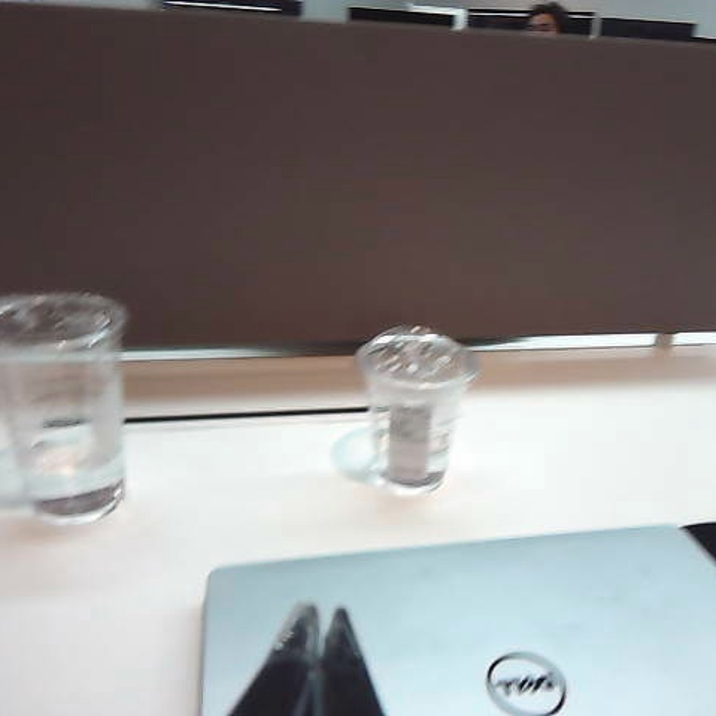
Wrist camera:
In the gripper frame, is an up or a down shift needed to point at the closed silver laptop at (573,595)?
down
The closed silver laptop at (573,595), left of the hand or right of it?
right
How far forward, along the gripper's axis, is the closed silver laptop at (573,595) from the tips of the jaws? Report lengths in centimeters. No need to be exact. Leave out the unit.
23
